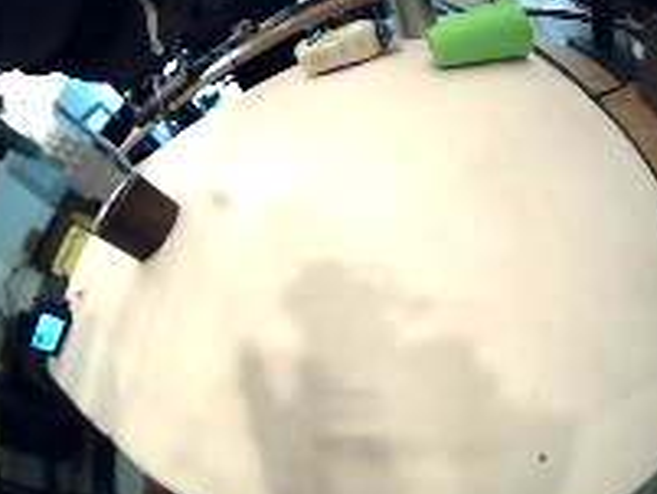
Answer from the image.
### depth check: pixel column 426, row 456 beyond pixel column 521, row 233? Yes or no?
no

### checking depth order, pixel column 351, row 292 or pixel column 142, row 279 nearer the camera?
pixel column 351, row 292

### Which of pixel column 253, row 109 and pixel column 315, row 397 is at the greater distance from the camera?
pixel column 253, row 109

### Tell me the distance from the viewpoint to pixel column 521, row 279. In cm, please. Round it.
14 cm

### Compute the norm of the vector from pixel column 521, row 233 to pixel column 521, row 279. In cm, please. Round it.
3 cm

